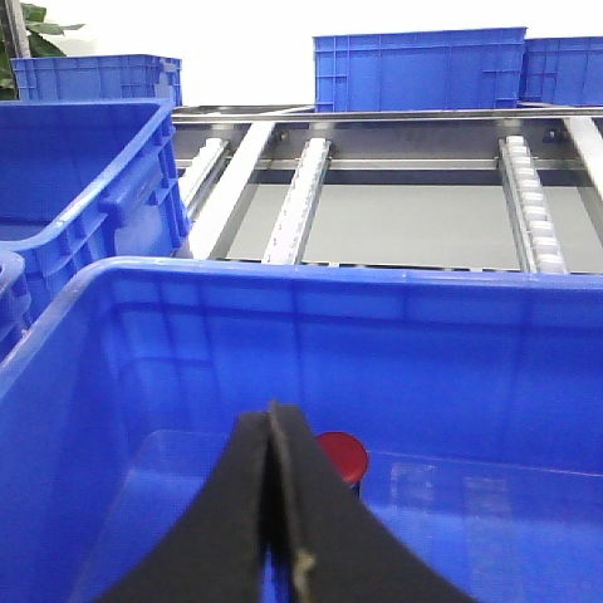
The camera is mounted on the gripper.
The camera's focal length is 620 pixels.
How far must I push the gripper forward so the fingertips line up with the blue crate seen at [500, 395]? ~0.262 m
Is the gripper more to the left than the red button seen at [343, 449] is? yep
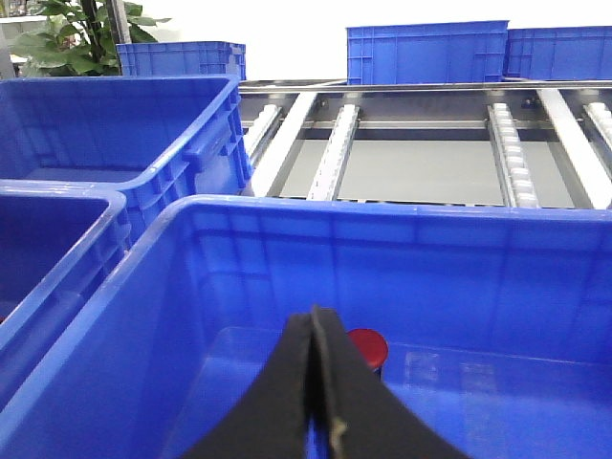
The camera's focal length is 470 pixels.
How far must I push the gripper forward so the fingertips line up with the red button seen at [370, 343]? ~0.221 m
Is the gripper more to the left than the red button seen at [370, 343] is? yep
